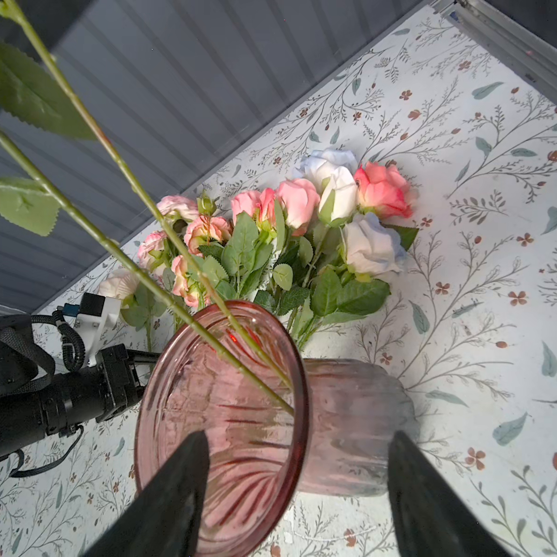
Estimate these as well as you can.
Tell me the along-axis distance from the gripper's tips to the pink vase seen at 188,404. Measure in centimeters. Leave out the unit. 6.0
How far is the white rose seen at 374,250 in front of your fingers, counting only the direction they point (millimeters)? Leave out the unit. 220
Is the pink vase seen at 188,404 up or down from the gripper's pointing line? down
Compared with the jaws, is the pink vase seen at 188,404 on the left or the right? left
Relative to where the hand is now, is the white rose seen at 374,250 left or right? right
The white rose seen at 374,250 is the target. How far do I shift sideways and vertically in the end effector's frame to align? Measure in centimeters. right by 7.9 / down by 3.3
